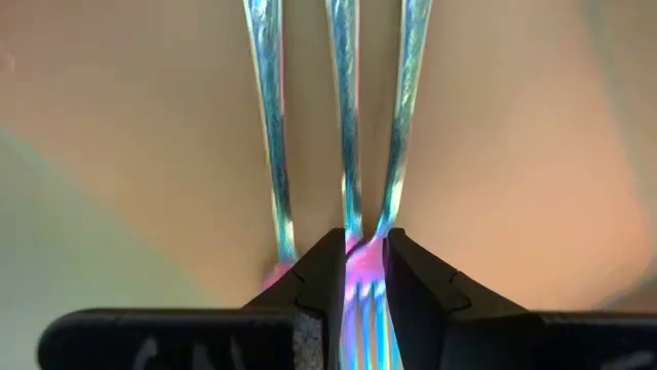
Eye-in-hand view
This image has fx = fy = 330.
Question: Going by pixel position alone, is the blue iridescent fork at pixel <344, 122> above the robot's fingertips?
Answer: yes

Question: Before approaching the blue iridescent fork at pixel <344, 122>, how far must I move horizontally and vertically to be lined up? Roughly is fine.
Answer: 1 cm to the left and 4 cm up

